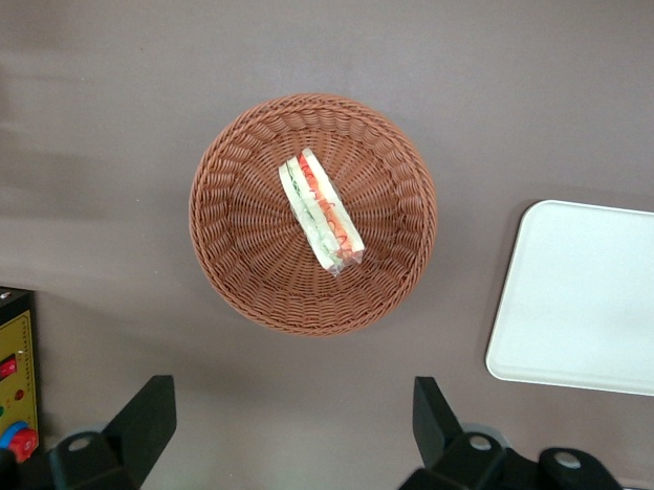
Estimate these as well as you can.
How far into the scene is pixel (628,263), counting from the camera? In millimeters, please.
542 mm.
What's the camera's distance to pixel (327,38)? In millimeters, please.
478 mm.
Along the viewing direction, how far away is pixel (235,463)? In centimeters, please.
63.7 cm.
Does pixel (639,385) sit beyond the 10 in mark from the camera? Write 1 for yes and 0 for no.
1
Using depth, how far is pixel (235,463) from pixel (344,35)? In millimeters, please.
636 mm.
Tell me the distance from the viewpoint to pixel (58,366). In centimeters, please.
59.5 cm.
